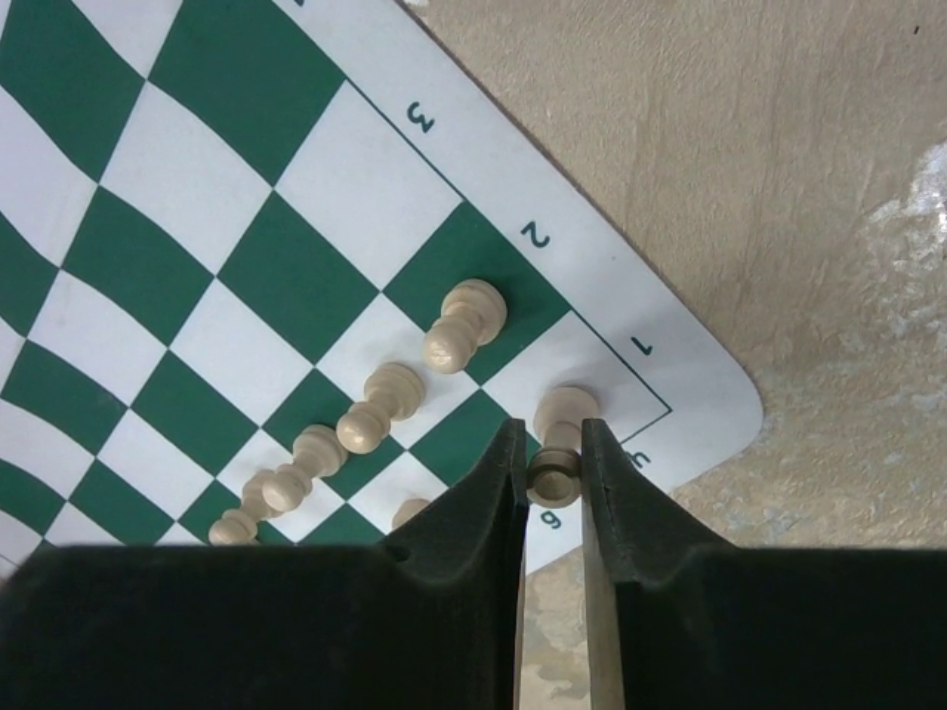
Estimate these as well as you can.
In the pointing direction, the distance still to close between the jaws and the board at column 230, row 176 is 5.8 cm.
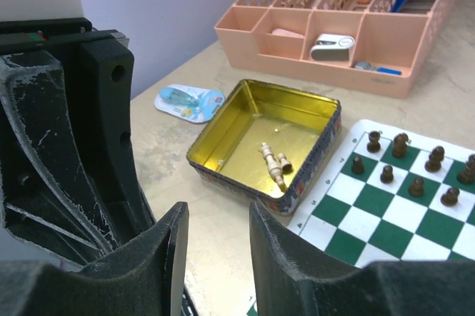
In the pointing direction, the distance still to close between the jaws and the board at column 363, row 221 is 10.9 cm.
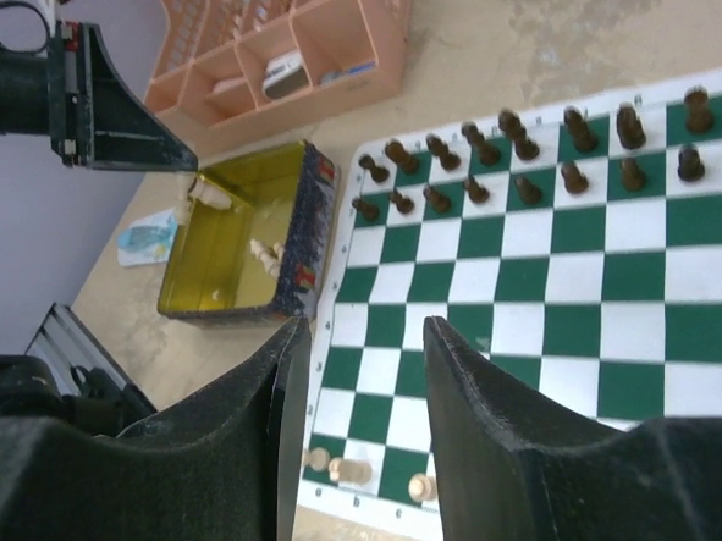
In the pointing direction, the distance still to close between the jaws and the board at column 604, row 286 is 12.8 cm.
